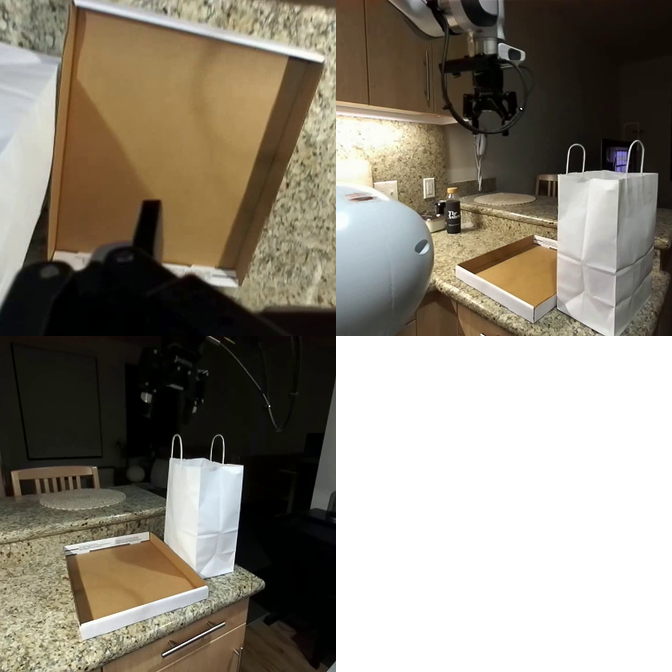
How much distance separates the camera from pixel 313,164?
around 653 millimetres
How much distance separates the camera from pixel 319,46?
around 566 millimetres
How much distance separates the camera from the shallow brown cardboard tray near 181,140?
around 619 millimetres
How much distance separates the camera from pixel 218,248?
around 714 millimetres
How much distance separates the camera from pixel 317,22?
around 551 millimetres
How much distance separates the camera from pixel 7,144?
around 369 millimetres
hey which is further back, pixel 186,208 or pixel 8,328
pixel 186,208
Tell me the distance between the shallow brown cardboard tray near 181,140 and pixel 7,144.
around 295 millimetres
